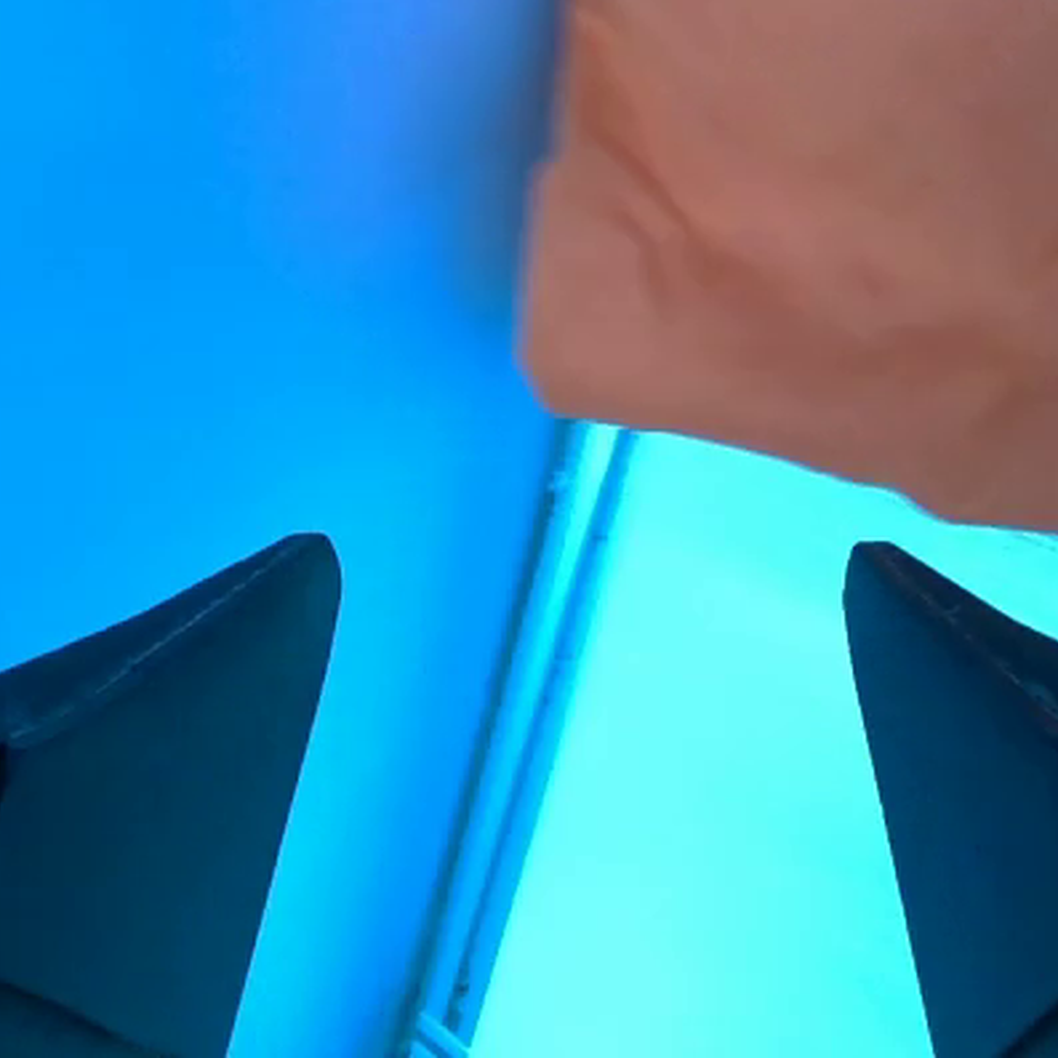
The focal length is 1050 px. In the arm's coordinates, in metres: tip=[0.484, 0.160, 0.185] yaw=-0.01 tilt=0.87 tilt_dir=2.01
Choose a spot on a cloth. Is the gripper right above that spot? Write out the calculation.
Cloth: pixel (1022, 166)
Going straight down, the gripper lands at: (842, 448)
Error right in the image ~ 0.038 m
Error up in the image ~ 0.068 m
Image right, in the arm's axes = (cos(yaw), sin(yaw)) = (cos(-0.01), sin(-0.01)) = (1.000, -0.010)
Image up, in the arm's axes = (-sin(yaw), cos(yaw)) = (0.010, 1.000)
Move = error right * image right + error up * image up = 0.038 * (1.000, -0.010) + 0.068 * (0.010, 1.000) = (0.039, 0.068) m
Target = tip + move = (0.484, 0.160) + (0.039, 0.068) = (0.523, 0.228) m
Length of the move = sqrt(0.039**2 + 0.068**2) = 0.078 m
Lined up (within 0.02 m)? 0.078 >= 0.02, so no
